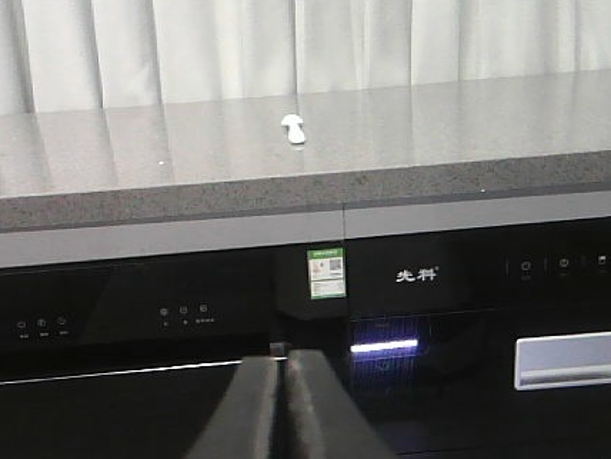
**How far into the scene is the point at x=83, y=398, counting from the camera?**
0.9 metres

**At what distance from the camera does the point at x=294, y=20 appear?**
1.4 metres

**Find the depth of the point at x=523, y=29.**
1.4 metres

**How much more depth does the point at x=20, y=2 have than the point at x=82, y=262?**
0.5 metres

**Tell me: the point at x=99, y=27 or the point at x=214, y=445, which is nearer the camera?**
The point at x=214, y=445

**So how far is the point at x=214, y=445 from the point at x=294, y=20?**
1.4 metres

